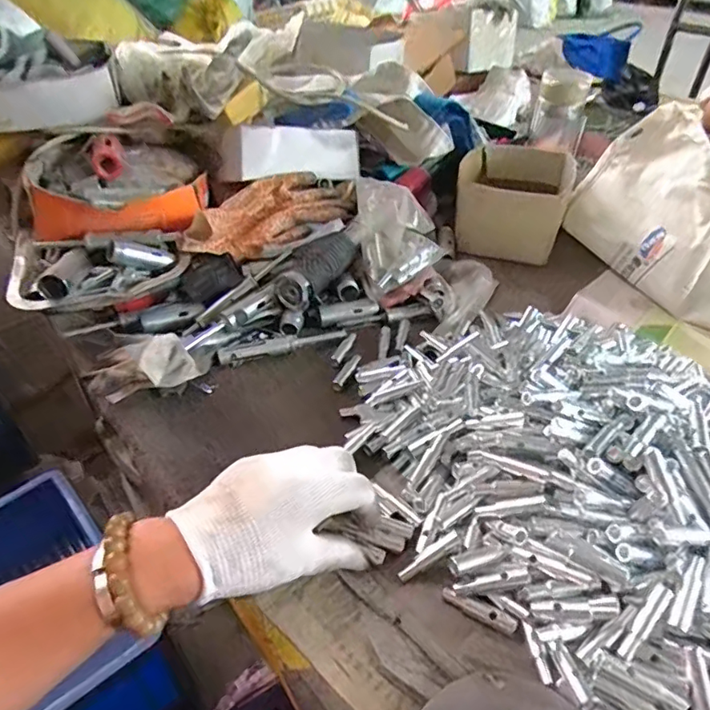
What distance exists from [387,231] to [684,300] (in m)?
0.353

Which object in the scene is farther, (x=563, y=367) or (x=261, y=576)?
(x=563, y=367)

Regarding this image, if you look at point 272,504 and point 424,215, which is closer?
point 272,504

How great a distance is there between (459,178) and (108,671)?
684 millimetres

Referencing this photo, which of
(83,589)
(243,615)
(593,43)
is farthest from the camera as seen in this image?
(593,43)

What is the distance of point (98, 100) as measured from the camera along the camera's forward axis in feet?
2.340

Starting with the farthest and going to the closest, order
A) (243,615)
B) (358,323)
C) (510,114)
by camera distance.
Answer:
(510,114), (358,323), (243,615)

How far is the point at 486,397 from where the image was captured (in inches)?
18.54

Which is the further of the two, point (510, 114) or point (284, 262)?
point (510, 114)

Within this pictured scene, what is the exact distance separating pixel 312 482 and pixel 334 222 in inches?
14.54

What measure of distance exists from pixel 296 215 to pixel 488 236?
268 mm

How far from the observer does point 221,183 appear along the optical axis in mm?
695

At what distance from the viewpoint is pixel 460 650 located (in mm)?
350

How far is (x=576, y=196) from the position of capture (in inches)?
28.70

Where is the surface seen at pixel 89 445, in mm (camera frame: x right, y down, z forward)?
(-561, 192, 1144)

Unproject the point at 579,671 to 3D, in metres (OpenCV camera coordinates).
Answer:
(0.135, 0.191, 0.326)

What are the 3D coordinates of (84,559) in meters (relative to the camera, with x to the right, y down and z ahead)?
(-0.159, 0.120, 0.319)

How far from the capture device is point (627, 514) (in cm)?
38.0

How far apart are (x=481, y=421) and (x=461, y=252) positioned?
35.6cm

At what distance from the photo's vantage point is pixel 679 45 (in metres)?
2.255

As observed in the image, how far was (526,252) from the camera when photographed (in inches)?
28.80

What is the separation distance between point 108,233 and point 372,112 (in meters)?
0.363

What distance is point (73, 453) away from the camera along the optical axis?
1.141 m
